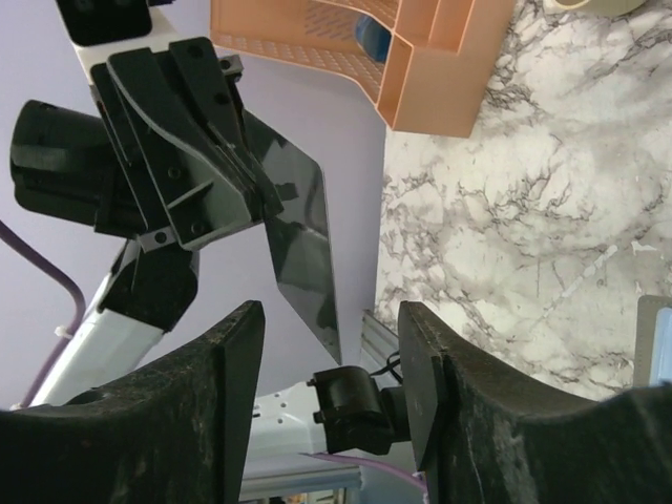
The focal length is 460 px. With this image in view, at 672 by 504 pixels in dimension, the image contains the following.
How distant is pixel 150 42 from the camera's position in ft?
0.812

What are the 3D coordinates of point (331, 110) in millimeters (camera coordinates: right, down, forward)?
(-7, -231, 747)

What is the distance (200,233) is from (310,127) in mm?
547

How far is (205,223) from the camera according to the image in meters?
0.232

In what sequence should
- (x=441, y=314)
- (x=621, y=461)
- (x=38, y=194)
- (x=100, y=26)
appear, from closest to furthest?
(x=621, y=461) < (x=100, y=26) < (x=38, y=194) < (x=441, y=314)

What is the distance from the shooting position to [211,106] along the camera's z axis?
21.8cm

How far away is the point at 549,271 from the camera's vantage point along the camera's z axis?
14.26 inches

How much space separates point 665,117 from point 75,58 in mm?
707

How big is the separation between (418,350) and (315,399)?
40.9cm

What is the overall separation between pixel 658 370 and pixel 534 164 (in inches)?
7.88

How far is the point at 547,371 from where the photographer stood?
0.362 metres

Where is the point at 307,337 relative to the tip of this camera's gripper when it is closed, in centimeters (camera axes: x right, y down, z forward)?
(-4.9, 13.0, 64.8)

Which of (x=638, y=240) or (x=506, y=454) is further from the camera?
(x=638, y=240)

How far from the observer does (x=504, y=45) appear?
426 millimetres

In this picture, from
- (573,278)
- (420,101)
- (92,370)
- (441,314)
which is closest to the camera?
(573,278)

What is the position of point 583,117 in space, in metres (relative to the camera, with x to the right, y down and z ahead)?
(0.184, -0.100, 0.330)

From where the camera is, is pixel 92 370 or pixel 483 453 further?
pixel 92 370

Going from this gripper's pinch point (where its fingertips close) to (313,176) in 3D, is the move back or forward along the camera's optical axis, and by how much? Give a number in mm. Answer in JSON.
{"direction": "forward", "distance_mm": 97}

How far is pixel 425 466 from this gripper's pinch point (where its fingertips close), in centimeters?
6.6

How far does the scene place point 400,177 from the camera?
2.190 ft

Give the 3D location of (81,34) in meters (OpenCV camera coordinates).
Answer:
(-0.129, -0.111, 0.235)

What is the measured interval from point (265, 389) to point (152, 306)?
48.9cm

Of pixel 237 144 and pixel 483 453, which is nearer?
pixel 483 453

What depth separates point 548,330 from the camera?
1.184ft

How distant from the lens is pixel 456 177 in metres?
0.512

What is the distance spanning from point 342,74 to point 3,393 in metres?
0.699

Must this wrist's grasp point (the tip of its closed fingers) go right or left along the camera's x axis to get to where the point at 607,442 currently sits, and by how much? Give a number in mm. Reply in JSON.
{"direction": "right", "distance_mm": 22}
